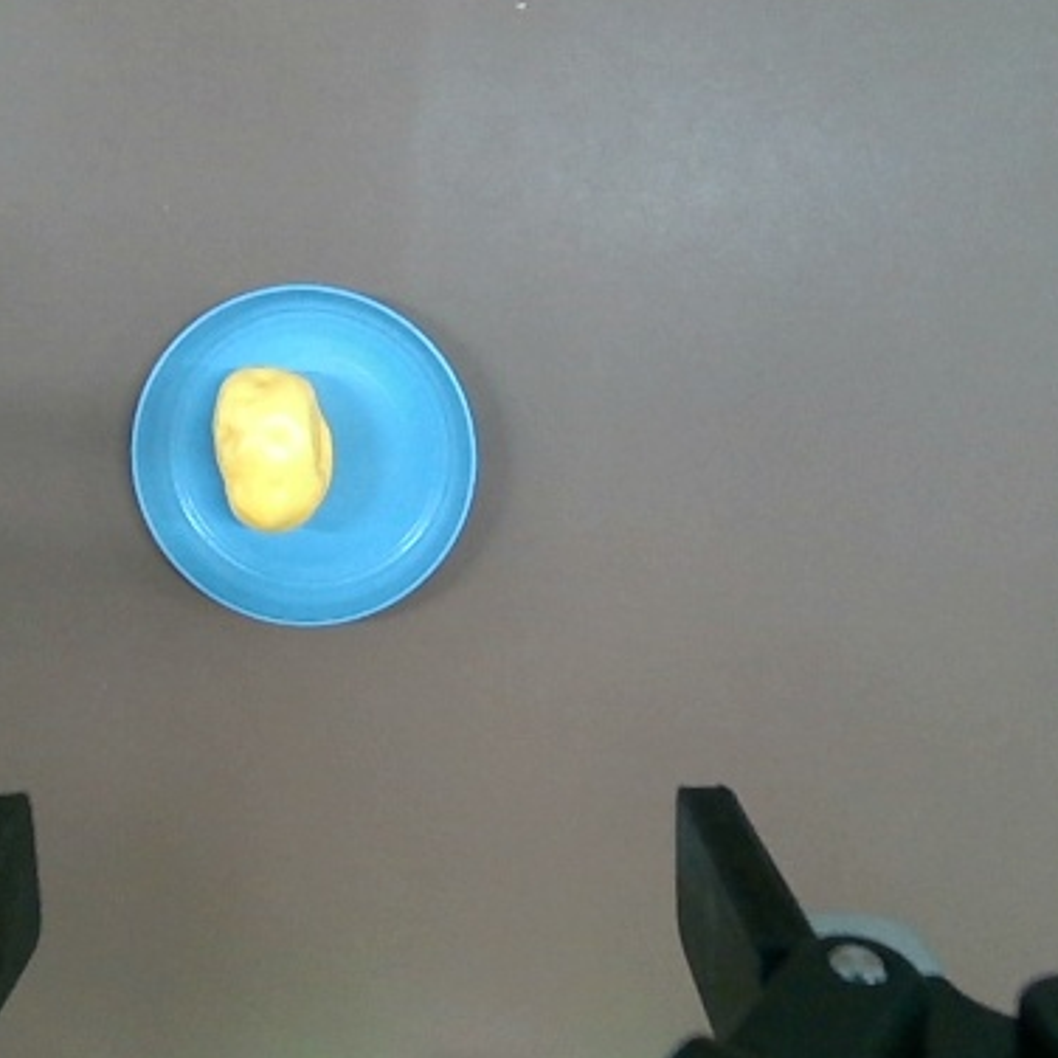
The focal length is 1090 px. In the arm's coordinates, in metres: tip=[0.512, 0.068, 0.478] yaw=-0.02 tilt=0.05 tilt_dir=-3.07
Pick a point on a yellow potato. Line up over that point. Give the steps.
Yellow potato: at (274, 443)
Spot straight below the gripper: (442, 417)
Error right in the picture ≈ -0.089 m
Error up in the picture ≈ -0.008 m
Picture right, in the arm's axes = (cos(yaw), sin(yaw)) = (cos(-0.02), sin(-0.02)) = (1.000, -0.020)
Picture up, in the arm's axes = (-sin(yaw), cos(yaw)) = (0.020, 1.000)
Move = error right × picture right + error up × picture up = -0.089 × (1.000, -0.020) + (-0.008) × (0.020, 1.000) = (-0.089, -0.006) m
Target = tip + move = (0.512, 0.068) + (-0.089, -0.006) = (0.423, 0.062) m
Length of the move = √((-0.089)² + (-0.006)²) = 0.089 m
Already lined up (within 0.02 m)? 0.089 ≥ 0.02, so no
